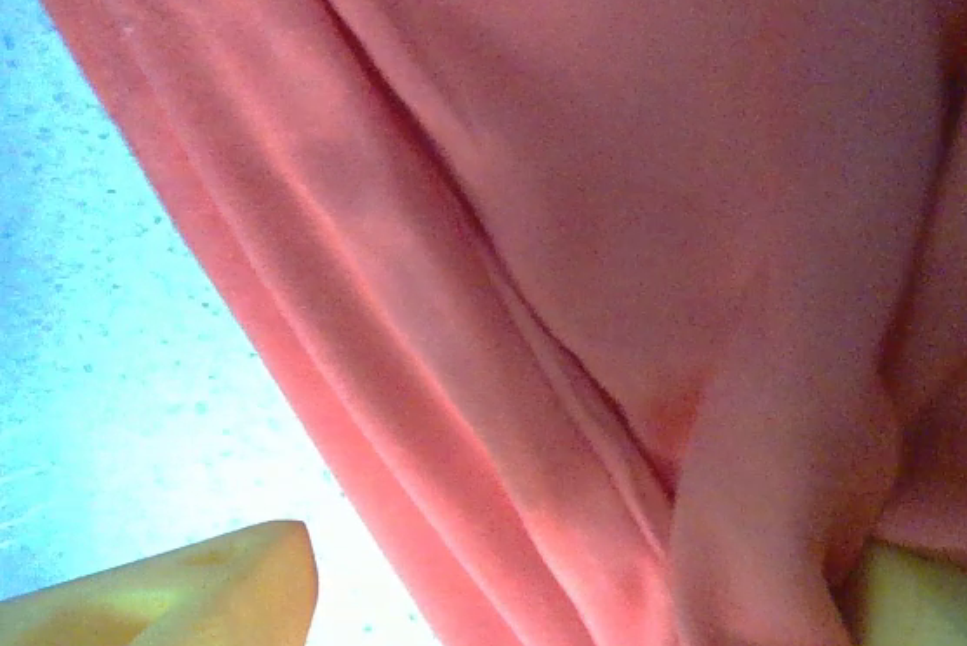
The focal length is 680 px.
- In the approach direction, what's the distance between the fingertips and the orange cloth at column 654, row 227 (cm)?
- Approx. 2.2 centimetres
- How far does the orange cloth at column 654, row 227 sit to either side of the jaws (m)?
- Right 0.012 metres
